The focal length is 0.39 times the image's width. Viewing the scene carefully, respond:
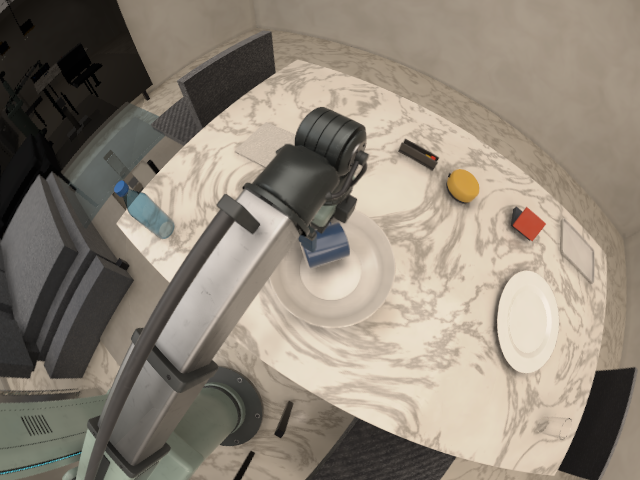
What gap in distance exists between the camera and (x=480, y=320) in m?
0.547

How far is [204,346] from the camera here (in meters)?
0.199

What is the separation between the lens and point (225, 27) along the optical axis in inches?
91.46

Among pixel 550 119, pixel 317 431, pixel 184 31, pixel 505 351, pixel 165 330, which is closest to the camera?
pixel 165 330

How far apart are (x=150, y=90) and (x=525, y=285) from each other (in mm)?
3608

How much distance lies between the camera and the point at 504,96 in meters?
1.848

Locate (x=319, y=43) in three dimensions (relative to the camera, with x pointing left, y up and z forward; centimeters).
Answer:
(0.6, 249.9, 245.8)

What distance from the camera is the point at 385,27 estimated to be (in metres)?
1.994

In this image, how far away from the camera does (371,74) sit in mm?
2172

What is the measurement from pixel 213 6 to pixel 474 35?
3054 mm

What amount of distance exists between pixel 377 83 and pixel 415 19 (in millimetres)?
935

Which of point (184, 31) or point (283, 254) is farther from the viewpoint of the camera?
point (184, 31)

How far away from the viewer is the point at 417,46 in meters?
2.007

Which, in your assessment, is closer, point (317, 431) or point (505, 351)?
point (505, 351)

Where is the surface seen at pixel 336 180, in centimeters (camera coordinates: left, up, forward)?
(-1.7, 6.1, 24.7)

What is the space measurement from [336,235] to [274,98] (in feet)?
2.136

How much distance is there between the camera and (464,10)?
52.98 inches

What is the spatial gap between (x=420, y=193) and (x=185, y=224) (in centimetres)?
68.7

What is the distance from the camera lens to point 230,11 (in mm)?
2172

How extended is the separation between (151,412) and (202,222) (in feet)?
1.760

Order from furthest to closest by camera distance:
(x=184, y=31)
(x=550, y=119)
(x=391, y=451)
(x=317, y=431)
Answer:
(x=184, y=31)
(x=550, y=119)
(x=317, y=431)
(x=391, y=451)

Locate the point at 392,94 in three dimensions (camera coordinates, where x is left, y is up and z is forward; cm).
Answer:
(-30.0, 60.2, 87.3)

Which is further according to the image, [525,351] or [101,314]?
[101,314]
